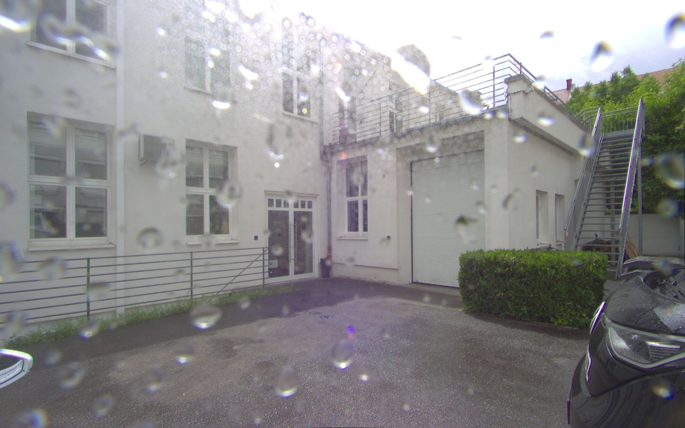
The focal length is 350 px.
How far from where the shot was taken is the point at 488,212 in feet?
25.6

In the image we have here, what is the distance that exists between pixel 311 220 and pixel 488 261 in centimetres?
667

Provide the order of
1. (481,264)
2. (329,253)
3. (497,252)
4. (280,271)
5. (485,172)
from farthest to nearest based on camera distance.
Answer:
(280,271) → (329,253) → (485,172) → (497,252) → (481,264)

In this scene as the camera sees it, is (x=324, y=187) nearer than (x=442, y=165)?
No

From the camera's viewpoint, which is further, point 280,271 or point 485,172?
point 280,271

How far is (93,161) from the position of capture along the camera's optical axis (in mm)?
9033

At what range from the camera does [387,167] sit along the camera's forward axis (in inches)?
386

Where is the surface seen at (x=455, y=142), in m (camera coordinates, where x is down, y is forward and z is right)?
(-1.91, 8.88, 2.85)

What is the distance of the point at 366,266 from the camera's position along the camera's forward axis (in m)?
10.4

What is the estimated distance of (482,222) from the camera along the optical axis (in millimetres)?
8635

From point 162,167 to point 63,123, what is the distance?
192cm

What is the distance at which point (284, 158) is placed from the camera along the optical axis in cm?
1038

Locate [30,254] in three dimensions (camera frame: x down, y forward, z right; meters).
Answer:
(0.59, 6.35, -5.66)

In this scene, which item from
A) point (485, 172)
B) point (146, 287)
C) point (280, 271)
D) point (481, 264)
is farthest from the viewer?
point (280, 271)

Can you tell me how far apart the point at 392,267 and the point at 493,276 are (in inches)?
163

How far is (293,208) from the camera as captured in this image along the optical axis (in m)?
10.7

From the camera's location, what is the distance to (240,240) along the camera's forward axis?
930 cm

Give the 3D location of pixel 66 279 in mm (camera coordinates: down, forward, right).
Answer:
(1077, 6722, -5303)

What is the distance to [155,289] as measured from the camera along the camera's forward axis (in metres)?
7.84

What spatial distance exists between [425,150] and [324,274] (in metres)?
4.75

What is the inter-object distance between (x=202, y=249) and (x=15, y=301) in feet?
11.2

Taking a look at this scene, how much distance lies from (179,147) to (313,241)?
4.81m

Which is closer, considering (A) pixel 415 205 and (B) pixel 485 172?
(B) pixel 485 172
